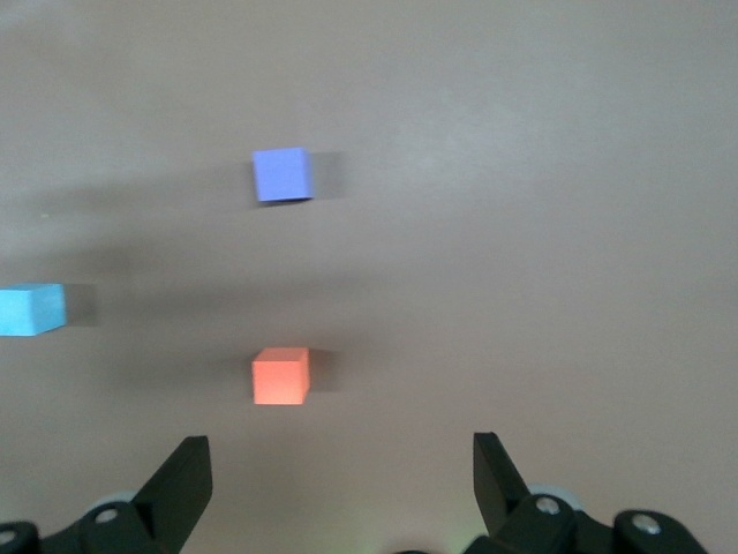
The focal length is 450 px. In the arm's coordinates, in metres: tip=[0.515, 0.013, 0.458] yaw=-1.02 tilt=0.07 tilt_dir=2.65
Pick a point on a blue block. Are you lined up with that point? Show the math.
Blue block: pixel (283, 170)
Spot straight below the gripper: (380, 272)
Offset right in the image ≈ -0.114 m
Offset up in the image ≈ 0.133 m
Image right, in the arm's axes = (cos(yaw), sin(yaw)) = (cos(-1.02), sin(-1.02)) = (0.523, -0.852)
Image up, in the arm's axes = (-sin(yaw), cos(yaw)) = (0.852, 0.523)
Move = offset right * image right + offset up * image up = -0.114 * (0.523, -0.852) + 0.133 * (0.852, 0.523) = (0.054, 0.167) m
New position = tip + move = (0.515, 0.013) + (0.054, 0.167) = (0.569, 0.180) m
Distance to move = sqrt(0.054^2 + 0.167^2) = 0.176 m
Lined up (within 0.02 m)? 0.176 >= 0.02, so no
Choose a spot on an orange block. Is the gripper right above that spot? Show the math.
Orange block: pixel (280, 369)
Spot straight below the gripper: (380, 272)
Offset right in the image ≈ -0.130 m
Offset up in the image ≈ -0.121 m
Image right, in the arm's axes = (cos(yaw), sin(yaw)) = (cos(-1.02), sin(-1.02)) = (0.523, -0.852)
Image up, in the arm's axes = (-sin(yaw), cos(yaw)) = (0.852, 0.523)
Move = offset right * image right + offset up * image up = -0.130 * (0.523, -0.852) + (-0.121) * (0.852, 0.523) = (-0.171, 0.047) m
New position = tip + move = (0.515, 0.013) + (-0.171, 0.047) = (0.344, 0.060) m
Distance to move = sqrt((-0.171)^2 + 0.047^2) = 0.177 m
Lined up (within 0.02 m)? 0.177 >= 0.02, so no
